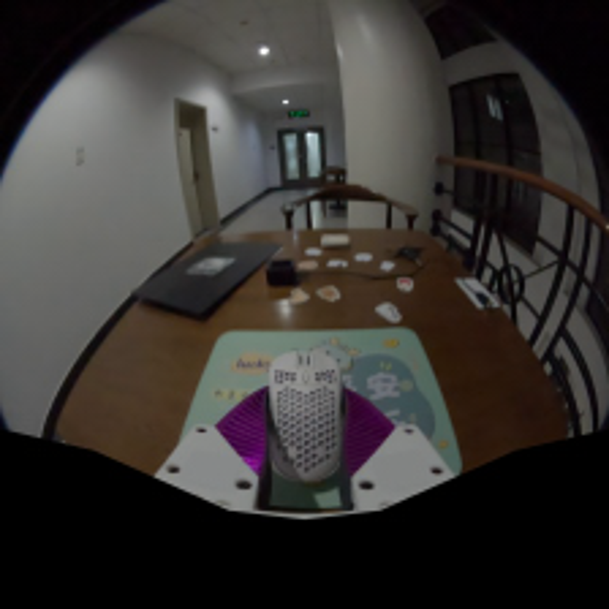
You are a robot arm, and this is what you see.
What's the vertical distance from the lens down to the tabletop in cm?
21.3 cm
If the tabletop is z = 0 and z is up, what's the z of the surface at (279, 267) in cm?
3.0 cm
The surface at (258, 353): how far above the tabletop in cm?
0.0 cm
